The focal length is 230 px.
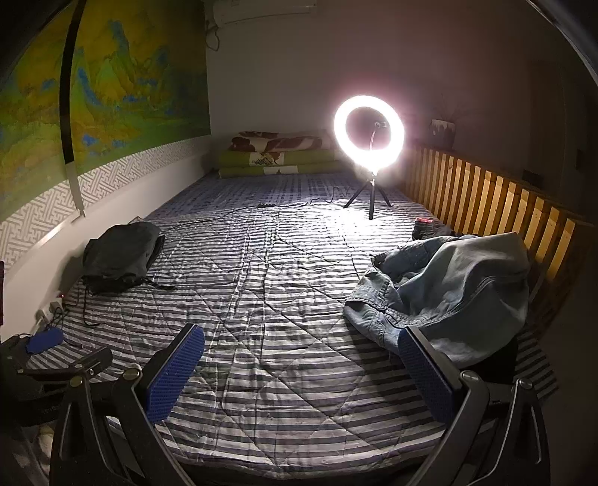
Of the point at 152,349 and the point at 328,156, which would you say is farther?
the point at 328,156

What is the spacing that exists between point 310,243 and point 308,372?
0.408 metres

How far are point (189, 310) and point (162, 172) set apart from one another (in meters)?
1.066

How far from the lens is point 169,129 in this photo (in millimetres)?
1076

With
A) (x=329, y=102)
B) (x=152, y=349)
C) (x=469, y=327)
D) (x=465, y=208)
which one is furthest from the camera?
(x=329, y=102)

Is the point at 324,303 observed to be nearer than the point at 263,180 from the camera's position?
Yes

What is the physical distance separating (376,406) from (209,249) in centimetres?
61.9

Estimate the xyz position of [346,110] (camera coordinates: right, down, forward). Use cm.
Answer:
(16.3, -53.5, 69.0)

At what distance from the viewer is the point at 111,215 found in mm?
757

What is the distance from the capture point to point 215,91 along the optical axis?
1.454 m

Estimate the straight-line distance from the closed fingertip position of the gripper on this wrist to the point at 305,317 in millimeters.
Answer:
323

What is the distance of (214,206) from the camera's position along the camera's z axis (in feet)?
3.400

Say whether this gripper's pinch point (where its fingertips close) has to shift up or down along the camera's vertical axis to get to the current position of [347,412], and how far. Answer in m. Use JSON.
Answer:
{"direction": "down", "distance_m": 0.185}

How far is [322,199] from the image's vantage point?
1002 mm

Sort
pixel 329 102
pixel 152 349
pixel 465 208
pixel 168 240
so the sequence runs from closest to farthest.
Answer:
pixel 152 349, pixel 465 208, pixel 168 240, pixel 329 102

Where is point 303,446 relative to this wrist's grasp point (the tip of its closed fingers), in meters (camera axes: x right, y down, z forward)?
(0.003, 0.215, 0.106)

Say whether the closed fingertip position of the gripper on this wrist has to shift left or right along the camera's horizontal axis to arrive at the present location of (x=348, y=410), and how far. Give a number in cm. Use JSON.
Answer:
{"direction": "right", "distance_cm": 6.8}

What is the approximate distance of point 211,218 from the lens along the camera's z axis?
907mm

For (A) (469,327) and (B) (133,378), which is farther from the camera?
(A) (469,327)

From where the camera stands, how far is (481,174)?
0.514 m

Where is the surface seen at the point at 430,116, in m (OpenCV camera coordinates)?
(0.751, -0.830, 0.989)

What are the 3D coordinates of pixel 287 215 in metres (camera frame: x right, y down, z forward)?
(-0.049, -0.167, 0.858)

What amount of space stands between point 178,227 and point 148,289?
40.4 cm

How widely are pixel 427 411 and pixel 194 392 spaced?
1.212 ft

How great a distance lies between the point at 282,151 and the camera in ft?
4.679

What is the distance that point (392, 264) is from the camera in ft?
1.683

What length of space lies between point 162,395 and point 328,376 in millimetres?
316
